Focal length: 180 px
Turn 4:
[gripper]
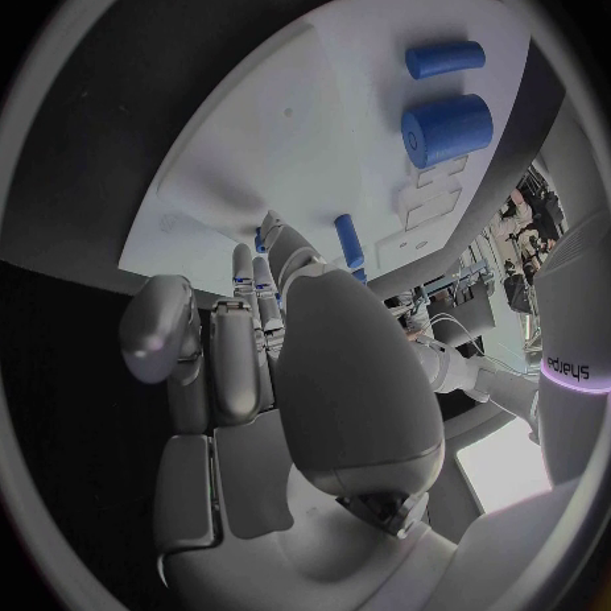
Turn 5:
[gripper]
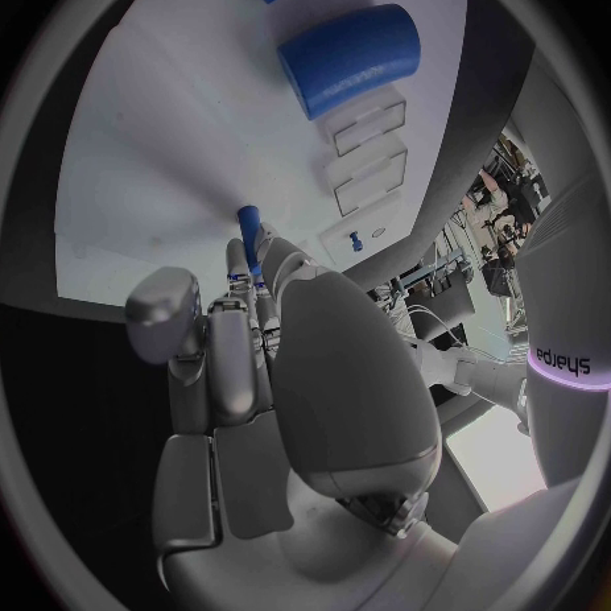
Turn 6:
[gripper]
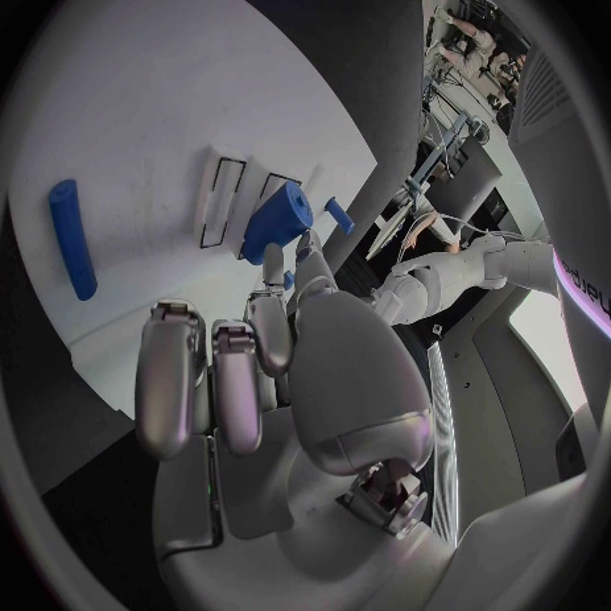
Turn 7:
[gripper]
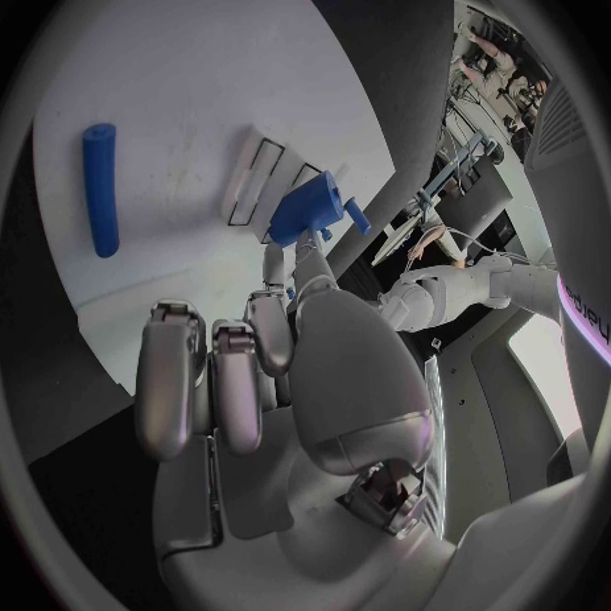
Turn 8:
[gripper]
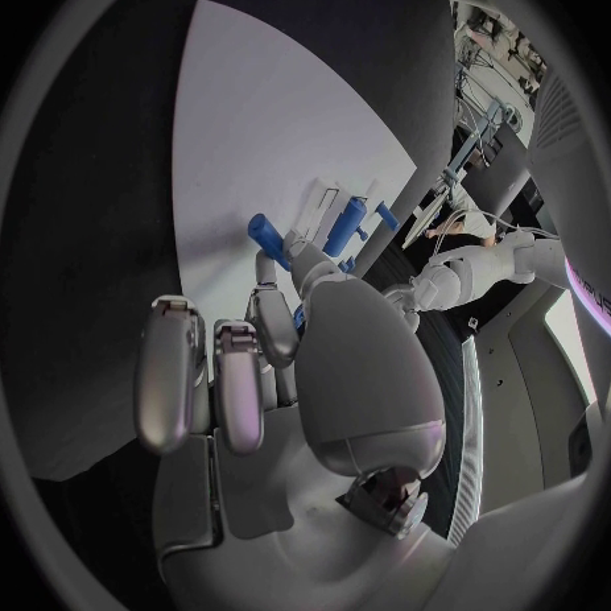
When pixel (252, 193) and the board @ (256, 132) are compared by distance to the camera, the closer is the board @ (256, 132).
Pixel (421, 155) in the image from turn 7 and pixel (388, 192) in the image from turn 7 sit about 107 millimeters from each other.
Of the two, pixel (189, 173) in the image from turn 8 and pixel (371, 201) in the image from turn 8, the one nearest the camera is pixel (189, 173) in the image from turn 8.
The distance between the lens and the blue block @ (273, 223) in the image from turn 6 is 119 millimeters.
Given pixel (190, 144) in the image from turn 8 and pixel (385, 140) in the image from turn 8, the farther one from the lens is pixel (385, 140) in the image from turn 8.
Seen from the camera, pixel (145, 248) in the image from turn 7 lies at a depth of 85 millimeters.
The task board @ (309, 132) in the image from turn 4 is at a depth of 85 millimeters.
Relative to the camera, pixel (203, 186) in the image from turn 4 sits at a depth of 88 millimeters.
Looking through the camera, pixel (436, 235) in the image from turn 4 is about 251 millimeters away.
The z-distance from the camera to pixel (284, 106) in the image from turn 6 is 91 millimeters.
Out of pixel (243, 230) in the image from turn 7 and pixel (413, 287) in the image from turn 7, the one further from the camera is pixel (413, 287) in the image from turn 7.
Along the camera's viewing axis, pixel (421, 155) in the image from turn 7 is 286 millimeters out.
